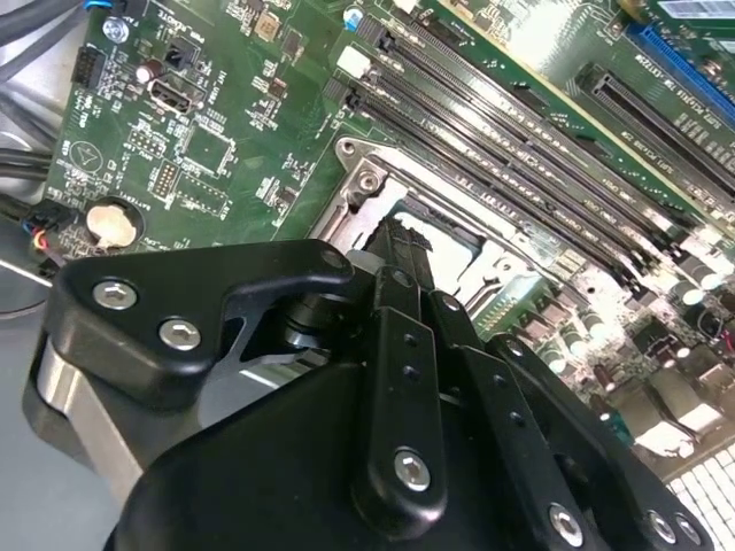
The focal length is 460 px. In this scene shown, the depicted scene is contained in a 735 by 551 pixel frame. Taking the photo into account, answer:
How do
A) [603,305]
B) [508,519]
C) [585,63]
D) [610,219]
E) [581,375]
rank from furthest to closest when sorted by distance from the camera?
1. [581,375]
2. [603,305]
3. [610,219]
4. [585,63]
5. [508,519]

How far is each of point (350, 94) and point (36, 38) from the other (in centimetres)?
8.8

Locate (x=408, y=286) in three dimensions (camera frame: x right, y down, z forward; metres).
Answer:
(0.012, 0.004, 0.125)

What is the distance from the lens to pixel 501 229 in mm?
188

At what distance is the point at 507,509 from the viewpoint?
68 mm

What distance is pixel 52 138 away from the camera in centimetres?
18.5

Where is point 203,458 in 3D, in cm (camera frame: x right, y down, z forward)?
(-2.1, 2.4, 5.8)

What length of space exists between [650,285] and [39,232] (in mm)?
243

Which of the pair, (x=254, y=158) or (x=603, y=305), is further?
(x=603, y=305)

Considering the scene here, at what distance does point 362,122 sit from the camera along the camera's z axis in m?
0.168

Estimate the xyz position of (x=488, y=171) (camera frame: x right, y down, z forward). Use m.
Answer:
(0.047, -0.039, 0.175)

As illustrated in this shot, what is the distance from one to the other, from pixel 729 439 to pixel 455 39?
0.211m

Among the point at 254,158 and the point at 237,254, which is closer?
the point at 237,254

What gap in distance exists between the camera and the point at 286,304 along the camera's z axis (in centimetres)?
10.6

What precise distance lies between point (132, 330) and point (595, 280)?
0.632ft

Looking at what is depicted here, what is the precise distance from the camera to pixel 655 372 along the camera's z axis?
0.748ft

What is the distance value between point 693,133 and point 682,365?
0.115m

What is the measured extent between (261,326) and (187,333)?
0.118 ft

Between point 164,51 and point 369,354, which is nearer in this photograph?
point 369,354

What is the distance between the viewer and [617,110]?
0.506 ft

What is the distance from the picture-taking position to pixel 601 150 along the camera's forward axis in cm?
15.2

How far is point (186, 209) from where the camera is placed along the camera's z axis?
0.187 m

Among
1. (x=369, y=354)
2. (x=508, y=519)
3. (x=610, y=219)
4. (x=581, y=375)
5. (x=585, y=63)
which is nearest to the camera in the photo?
(x=508, y=519)
